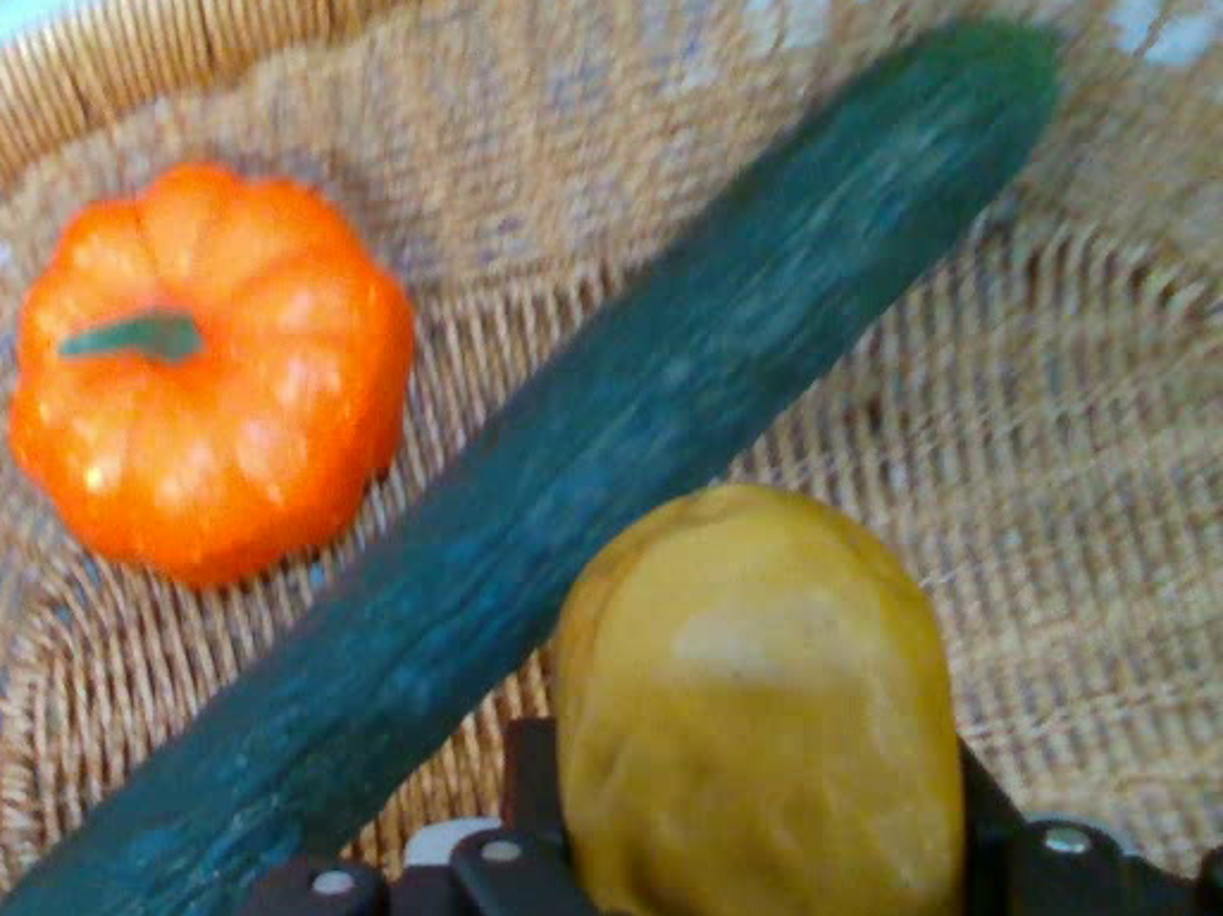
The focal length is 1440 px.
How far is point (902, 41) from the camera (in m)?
0.29
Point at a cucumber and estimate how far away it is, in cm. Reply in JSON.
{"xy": [485, 619], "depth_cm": 25.1}
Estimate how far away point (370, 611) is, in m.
0.25
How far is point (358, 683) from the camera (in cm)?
24.4
